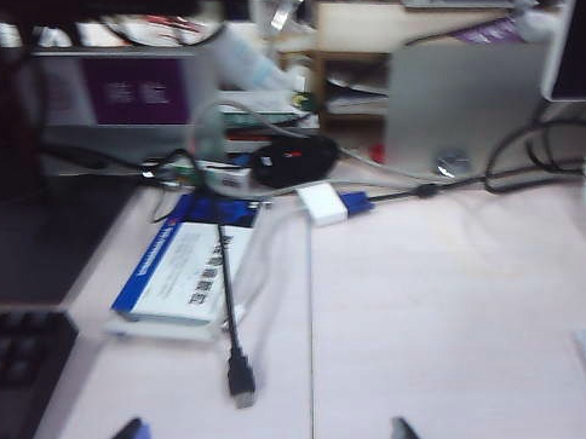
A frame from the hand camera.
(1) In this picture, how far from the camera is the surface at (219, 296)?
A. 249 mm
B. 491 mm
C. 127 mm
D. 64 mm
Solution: B
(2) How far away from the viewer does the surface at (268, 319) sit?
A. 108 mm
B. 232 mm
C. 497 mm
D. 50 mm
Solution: C
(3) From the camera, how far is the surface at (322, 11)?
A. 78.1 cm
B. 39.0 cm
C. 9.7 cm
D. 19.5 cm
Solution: A
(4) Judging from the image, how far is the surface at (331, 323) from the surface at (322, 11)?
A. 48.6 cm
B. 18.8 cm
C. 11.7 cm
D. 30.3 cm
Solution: A
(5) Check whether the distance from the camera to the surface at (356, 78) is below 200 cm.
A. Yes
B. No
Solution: A
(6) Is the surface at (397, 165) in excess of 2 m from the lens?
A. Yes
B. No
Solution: B
